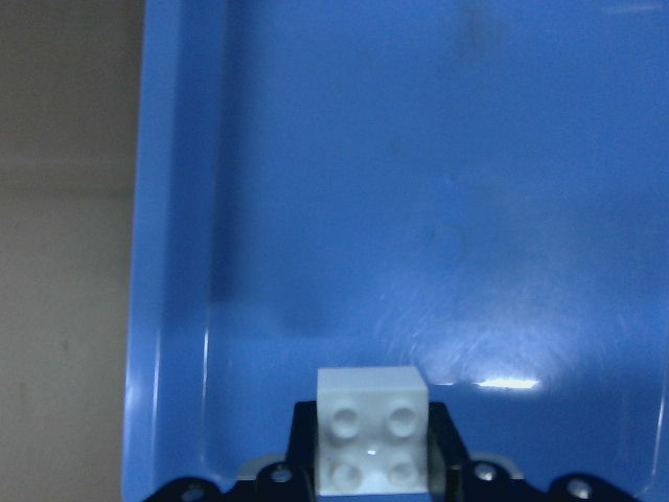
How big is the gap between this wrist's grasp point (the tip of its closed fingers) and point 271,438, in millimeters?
91

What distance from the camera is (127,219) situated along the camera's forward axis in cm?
23.0

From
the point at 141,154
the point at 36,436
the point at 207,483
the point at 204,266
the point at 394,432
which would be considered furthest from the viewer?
the point at 36,436

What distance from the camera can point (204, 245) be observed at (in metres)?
0.216

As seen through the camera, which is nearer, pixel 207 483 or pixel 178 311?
pixel 207 483

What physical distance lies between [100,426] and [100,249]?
8.7 cm

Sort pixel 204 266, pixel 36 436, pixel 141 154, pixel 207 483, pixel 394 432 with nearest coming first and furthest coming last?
pixel 207 483, pixel 394 432, pixel 141 154, pixel 204 266, pixel 36 436

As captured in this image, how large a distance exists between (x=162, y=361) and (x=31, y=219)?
9.9cm

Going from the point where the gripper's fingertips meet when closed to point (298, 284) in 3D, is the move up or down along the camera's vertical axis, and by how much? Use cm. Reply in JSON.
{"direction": "up", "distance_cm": 4.2}

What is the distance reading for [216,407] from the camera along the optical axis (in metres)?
0.227

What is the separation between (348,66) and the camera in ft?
0.732

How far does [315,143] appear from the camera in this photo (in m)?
0.226

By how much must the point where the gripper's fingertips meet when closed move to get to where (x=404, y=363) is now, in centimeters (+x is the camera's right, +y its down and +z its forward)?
(2.0, -0.4, 7.3)

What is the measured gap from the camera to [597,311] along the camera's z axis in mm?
232

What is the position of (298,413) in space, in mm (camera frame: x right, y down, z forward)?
(-12, 49, 148)

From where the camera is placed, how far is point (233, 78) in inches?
8.60

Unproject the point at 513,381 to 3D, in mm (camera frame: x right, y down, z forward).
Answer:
(85, 62, 234)

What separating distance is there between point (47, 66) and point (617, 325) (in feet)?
0.968

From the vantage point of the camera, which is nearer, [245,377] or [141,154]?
[141,154]

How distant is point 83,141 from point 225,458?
0.528 ft

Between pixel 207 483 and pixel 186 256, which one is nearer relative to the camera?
pixel 207 483

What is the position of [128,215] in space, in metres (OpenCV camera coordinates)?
(-0.099, -0.018, 0.230)

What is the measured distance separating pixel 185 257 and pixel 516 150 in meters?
0.157

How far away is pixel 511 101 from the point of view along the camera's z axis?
0.733ft

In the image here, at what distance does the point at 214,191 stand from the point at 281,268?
0.153 feet

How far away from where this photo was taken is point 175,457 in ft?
0.673

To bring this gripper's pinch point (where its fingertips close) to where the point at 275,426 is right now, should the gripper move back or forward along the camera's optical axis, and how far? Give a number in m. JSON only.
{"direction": "forward", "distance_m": 0.074}
